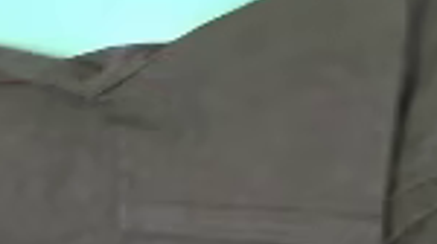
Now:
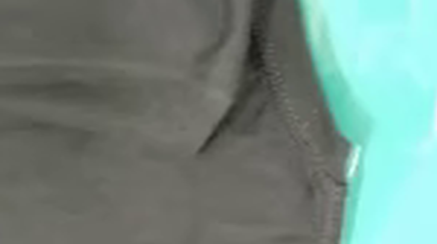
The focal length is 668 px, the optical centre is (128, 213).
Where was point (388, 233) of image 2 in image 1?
out of view
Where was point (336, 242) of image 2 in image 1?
out of view
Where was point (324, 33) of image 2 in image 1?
out of view
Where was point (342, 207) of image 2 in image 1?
out of view
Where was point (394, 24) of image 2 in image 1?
out of view
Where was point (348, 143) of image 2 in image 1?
out of view
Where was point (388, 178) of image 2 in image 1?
out of view
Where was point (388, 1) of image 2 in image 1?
out of view
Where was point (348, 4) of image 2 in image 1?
out of view
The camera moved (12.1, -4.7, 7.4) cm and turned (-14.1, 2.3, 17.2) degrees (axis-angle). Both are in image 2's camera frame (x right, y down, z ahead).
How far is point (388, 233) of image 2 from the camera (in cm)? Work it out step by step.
Match in image 1: out of view, so can't triangulate
Depth ≈ 32.5 cm
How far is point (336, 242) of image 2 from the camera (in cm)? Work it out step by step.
Match in image 1: out of view, so can't triangulate
Depth ≈ 32.1 cm
